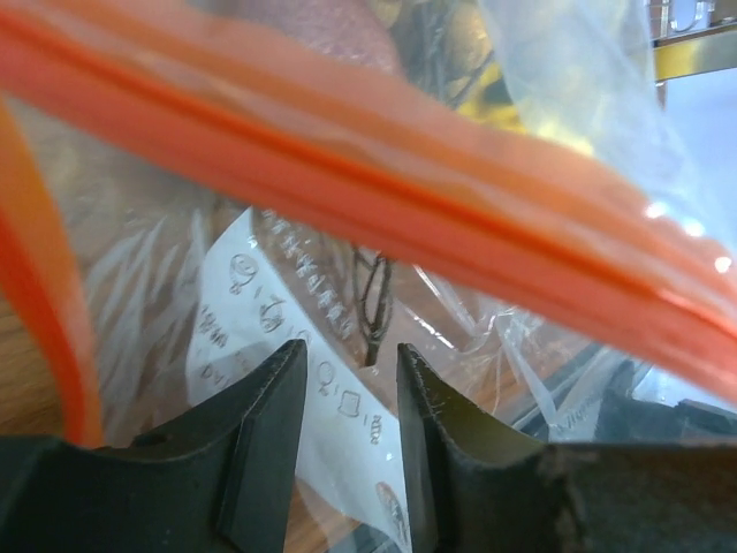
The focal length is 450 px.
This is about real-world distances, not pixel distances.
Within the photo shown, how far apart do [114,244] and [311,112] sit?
0.280 feet

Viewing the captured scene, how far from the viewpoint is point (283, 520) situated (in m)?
0.111

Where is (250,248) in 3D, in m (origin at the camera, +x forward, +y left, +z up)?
(0.161, 0.045, 0.011)

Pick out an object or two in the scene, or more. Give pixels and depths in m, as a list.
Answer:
- zipper strip (380,161): 0.189 m

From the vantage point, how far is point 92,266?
0.126 meters

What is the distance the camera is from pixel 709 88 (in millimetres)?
561

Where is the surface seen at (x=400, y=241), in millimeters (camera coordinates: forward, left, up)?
(184, -10, 16)

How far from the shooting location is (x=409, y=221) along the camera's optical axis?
0.182 m

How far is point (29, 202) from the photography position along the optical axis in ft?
0.374

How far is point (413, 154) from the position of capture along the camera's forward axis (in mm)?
201

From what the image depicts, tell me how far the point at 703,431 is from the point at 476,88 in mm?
338

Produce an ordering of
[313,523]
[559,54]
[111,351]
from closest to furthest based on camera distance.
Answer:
[111,351], [313,523], [559,54]

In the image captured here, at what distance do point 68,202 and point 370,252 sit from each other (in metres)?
0.116

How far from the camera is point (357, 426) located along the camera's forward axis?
0.652ft

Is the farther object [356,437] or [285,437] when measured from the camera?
[356,437]

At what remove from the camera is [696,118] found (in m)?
0.577

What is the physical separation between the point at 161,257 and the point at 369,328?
9.8 centimetres

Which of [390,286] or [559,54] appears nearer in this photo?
[390,286]
